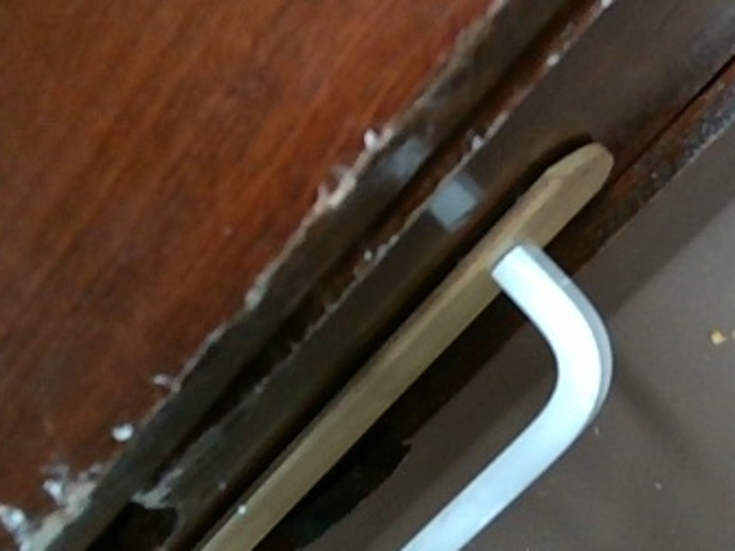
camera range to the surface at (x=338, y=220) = 9.7 cm.
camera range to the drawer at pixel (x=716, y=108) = 16.8 cm.
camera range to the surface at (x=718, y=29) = 13.6 cm.
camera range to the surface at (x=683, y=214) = 22.2 cm.
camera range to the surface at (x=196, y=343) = 10.3 cm.
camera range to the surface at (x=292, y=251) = 9.8 cm.
